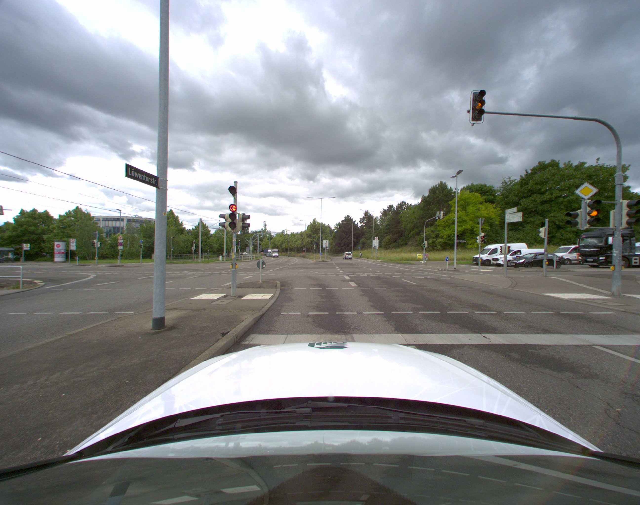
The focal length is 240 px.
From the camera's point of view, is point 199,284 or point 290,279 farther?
point 290,279

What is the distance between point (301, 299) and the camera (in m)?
7.65

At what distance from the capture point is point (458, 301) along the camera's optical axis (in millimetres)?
7273

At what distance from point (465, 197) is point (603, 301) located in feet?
151

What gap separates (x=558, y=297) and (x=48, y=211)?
3463 inches

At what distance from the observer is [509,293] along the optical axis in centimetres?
853

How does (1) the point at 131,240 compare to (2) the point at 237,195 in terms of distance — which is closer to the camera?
(2) the point at 237,195

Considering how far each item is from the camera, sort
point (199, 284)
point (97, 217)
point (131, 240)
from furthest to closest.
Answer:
point (97, 217) > point (131, 240) > point (199, 284)

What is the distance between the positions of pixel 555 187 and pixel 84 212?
86.1 m

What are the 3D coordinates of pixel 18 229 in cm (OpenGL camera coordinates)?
(-6470, 449, -5062)

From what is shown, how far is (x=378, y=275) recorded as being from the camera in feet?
51.5

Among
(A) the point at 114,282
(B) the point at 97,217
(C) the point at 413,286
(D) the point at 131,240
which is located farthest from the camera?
(B) the point at 97,217

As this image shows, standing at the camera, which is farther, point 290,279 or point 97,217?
point 97,217

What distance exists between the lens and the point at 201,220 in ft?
231

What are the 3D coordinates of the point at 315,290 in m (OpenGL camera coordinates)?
(-0.38, -1.55, -9.64)

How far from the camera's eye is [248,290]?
9.46 m

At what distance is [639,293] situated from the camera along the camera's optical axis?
8.14 metres

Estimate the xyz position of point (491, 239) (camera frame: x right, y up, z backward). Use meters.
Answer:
(31.45, 2.10, -45.07)

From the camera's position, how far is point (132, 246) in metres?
46.6

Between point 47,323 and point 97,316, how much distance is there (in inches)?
31.4

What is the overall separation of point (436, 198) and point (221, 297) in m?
53.0

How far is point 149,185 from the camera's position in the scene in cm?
416

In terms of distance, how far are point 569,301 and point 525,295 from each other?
1.05 metres
